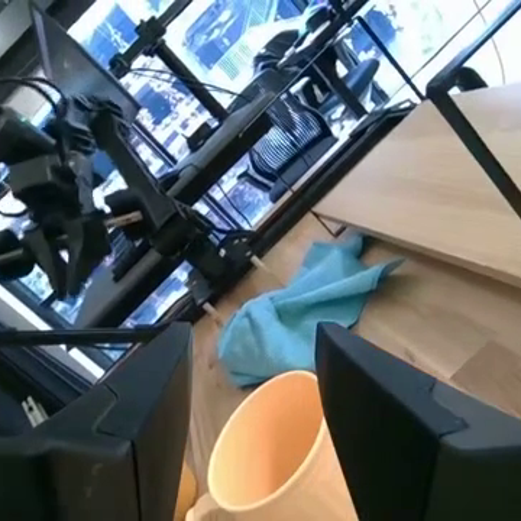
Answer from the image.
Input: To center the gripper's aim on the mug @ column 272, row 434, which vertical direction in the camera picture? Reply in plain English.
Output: For the fingers to point right at the mug @ column 272, row 434, the wrist-cam view says move down.
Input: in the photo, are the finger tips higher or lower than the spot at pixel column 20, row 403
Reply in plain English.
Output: The finger tips are higher in the photo.
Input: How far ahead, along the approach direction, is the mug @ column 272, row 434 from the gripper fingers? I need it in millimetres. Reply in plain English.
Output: Counting only the direction the gripper points, the mug @ column 272, row 434 is ahead of the jaw tips by 138 millimeters.
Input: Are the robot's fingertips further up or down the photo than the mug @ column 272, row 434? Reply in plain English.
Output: The robot's fingertips are further up in the photo.
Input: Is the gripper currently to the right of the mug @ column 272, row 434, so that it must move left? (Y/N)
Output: N
